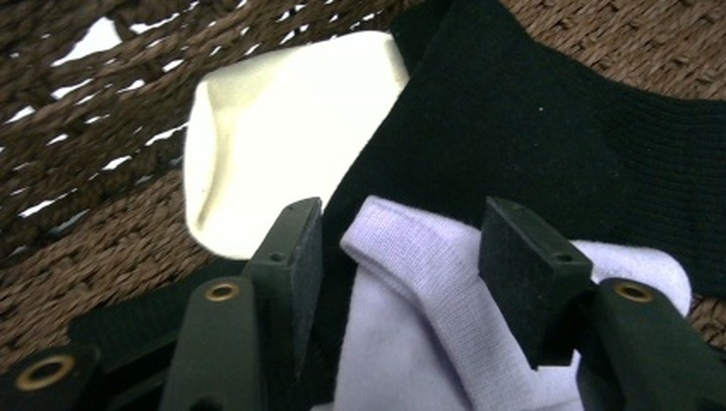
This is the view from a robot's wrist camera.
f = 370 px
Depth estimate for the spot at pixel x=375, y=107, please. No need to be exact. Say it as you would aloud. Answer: thirteen centimetres
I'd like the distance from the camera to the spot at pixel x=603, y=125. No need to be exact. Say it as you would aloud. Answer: thirteen centimetres
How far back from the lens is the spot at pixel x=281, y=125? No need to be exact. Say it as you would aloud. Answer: thirteen centimetres
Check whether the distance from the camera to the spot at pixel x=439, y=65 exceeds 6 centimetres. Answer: yes
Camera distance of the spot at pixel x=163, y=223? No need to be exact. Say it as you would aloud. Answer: fourteen centimetres
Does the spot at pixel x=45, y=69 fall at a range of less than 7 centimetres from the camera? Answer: no
